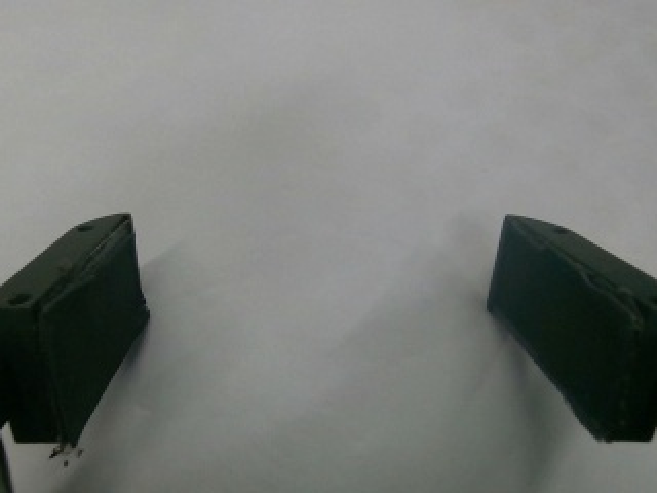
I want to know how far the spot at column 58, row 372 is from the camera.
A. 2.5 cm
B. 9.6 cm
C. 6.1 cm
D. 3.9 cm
C
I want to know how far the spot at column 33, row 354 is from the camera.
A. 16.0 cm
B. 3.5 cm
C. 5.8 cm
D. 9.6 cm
C
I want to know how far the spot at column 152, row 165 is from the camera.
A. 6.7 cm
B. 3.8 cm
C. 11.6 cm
C
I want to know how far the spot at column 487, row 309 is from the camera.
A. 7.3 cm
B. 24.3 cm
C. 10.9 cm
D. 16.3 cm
C
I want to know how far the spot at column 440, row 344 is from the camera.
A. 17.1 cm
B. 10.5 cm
B
